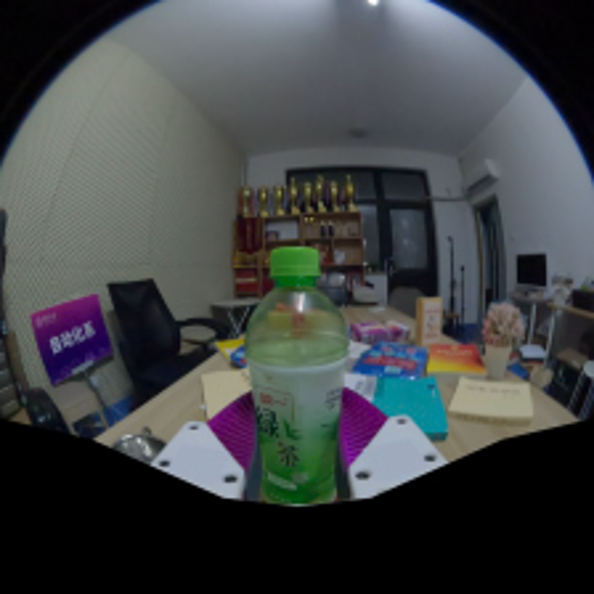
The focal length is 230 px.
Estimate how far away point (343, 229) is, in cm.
314.6
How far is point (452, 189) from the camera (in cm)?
293.3
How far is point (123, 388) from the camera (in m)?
1.193
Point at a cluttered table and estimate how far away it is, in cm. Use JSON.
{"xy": [186, 399], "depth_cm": 39.3}
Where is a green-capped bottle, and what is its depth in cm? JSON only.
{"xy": [295, 372], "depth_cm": 9.3}
